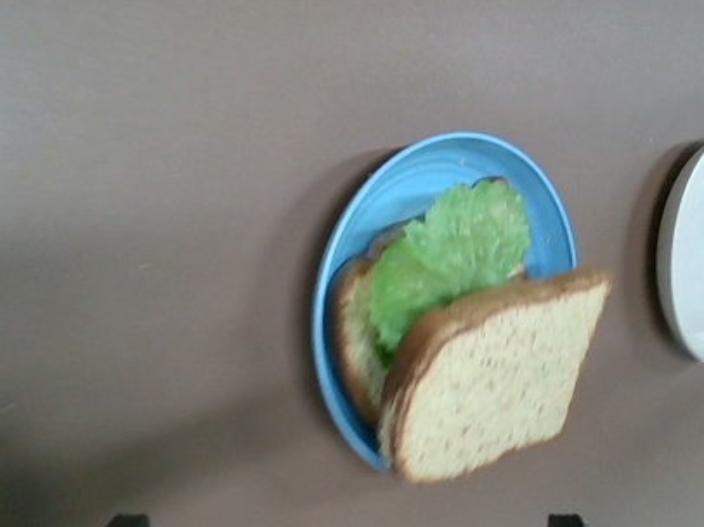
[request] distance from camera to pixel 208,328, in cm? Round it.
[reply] 33 cm
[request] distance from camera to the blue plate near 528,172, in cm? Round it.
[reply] 41 cm
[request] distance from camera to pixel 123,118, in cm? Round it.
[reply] 29 cm
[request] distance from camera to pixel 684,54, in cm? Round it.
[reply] 53 cm
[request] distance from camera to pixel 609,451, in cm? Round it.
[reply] 53 cm
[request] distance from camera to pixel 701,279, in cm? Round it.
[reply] 57 cm
